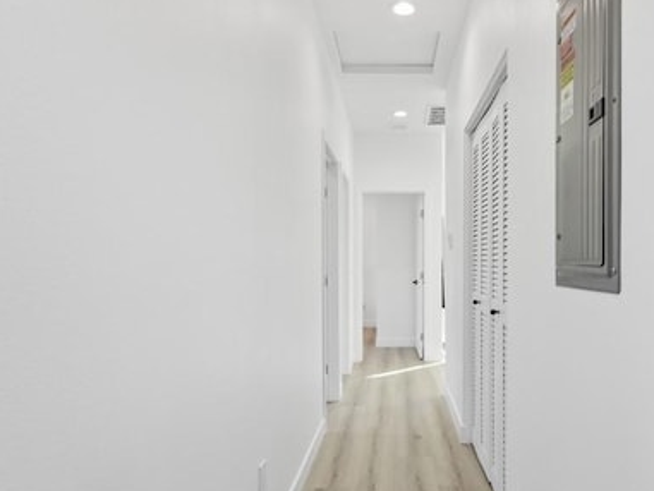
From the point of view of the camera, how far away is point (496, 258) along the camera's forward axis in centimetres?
275

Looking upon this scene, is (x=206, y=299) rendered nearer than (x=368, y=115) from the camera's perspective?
Yes

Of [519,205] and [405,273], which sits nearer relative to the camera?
[519,205]

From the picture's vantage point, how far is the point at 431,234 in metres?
6.72

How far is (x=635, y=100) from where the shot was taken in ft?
3.70

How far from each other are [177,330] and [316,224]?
2354mm

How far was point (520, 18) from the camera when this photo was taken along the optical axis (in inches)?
83.5

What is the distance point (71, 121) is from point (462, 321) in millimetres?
3097

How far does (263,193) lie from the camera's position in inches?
88.6

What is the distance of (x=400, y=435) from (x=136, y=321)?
10.2 feet

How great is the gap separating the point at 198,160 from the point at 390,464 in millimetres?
2457

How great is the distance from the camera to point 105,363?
3.44 feet

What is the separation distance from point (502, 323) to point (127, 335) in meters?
1.90

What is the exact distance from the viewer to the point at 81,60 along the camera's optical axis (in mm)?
989

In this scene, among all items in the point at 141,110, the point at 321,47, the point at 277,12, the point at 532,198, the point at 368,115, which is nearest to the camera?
the point at 141,110

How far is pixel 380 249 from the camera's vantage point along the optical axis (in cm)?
807

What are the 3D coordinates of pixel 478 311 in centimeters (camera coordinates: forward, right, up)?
(335, 87, -38)

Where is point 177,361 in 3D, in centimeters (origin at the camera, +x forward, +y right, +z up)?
(137, -33, -26)

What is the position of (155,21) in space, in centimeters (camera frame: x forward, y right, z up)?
(129, -34, 45)

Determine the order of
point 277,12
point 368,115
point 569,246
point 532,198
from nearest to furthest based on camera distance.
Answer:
point 569,246 → point 532,198 → point 277,12 → point 368,115

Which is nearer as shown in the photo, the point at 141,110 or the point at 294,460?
the point at 141,110

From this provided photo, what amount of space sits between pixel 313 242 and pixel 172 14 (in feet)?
7.28

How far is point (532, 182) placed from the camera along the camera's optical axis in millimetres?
1907
